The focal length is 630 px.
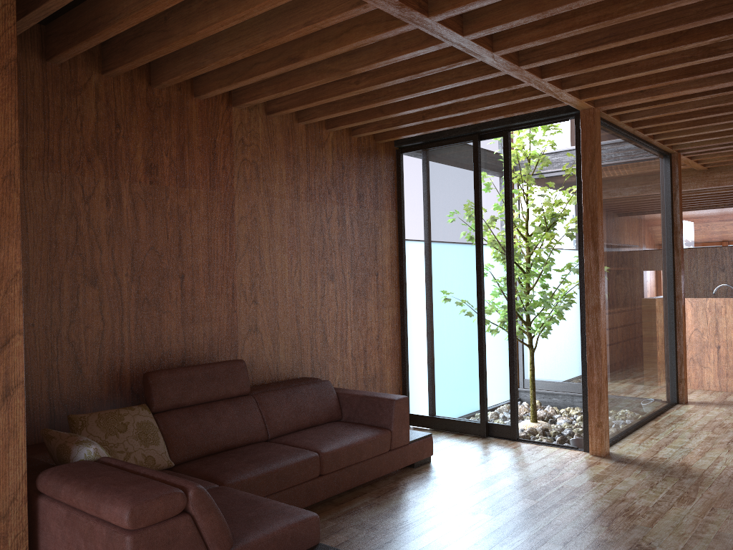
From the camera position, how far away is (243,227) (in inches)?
157

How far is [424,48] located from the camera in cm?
303

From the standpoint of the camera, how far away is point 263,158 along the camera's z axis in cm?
412

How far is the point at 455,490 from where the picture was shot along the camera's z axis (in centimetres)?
359

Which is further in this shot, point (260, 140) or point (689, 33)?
point (260, 140)

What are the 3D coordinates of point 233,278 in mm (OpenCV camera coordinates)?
(-882, -3, 3910)

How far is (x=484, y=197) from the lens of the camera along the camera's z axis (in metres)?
4.79

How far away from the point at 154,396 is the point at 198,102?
1.72 m

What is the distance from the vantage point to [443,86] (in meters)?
3.62

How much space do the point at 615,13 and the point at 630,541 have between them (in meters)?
2.32

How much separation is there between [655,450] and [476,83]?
8.89 ft

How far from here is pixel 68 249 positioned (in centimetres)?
313

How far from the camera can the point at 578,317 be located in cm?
642

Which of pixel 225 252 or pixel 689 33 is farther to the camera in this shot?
pixel 225 252

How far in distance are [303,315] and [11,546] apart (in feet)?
8.00

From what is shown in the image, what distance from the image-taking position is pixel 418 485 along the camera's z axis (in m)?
3.69

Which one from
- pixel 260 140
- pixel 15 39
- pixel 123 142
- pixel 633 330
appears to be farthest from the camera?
pixel 633 330

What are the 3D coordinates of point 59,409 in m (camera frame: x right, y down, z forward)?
(-1.54, 0.64, 3.07)

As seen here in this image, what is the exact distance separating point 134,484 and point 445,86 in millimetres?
2642

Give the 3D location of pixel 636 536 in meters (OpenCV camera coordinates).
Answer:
(1.18, 1.17, 2.89)

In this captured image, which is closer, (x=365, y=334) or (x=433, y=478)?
(x=433, y=478)

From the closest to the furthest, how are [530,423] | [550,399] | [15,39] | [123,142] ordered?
[15,39]
[123,142]
[530,423]
[550,399]

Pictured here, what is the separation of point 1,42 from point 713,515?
3641 mm
